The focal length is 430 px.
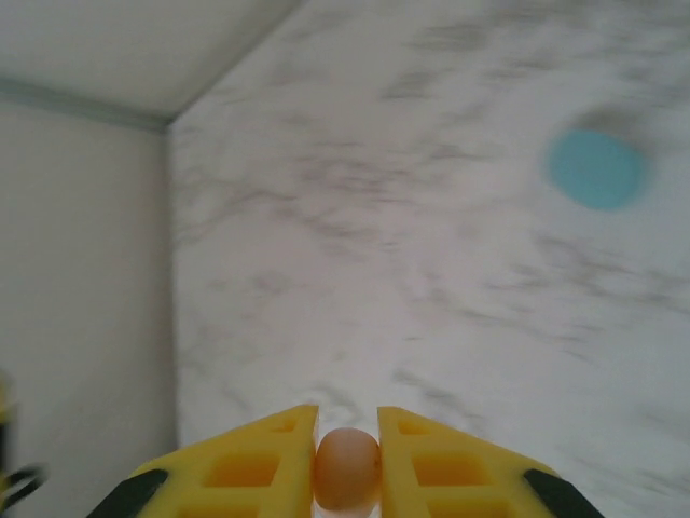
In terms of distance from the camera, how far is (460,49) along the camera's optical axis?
35.8cm

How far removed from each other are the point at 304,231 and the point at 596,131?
0.32m

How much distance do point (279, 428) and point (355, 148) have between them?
0.40 m

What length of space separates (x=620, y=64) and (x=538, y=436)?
258 mm

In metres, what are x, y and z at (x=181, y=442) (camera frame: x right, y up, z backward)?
(-0.303, -0.335, -0.785)

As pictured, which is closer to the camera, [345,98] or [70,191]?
[345,98]

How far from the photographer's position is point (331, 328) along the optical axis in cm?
47.4

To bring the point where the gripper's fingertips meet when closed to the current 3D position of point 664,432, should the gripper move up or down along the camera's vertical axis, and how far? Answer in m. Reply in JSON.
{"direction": "down", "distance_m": 0.066}

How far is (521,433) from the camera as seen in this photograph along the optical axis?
31.5 cm

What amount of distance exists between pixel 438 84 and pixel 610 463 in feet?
1.04

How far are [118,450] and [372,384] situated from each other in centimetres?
59.8

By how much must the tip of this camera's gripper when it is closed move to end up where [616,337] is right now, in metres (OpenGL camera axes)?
(0.173, -0.013, -0.177)

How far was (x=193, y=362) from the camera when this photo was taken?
2.443ft

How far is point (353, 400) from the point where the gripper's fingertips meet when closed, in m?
0.37

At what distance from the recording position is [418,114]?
0.39 m

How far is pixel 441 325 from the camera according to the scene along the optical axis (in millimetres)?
368

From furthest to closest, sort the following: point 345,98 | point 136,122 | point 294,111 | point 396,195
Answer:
point 136,122
point 294,111
point 345,98
point 396,195

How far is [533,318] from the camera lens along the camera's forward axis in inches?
12.21

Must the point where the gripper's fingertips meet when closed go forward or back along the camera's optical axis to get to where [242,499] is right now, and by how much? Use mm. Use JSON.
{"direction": "back", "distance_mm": 36}

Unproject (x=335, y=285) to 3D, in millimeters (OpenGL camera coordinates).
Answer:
(-10, -25, -471)

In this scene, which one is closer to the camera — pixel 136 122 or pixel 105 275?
pixel 105 275

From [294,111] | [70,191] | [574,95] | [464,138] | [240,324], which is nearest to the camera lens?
[574,95]

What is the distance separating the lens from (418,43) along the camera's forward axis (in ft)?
1.28

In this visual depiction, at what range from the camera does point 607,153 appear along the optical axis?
0.26 meters

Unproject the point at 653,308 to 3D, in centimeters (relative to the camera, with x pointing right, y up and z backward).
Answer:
(18.8, -2.8, -25.6)

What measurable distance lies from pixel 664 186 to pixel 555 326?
0.11m

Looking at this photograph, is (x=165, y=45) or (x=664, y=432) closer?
(x=664, y=432)
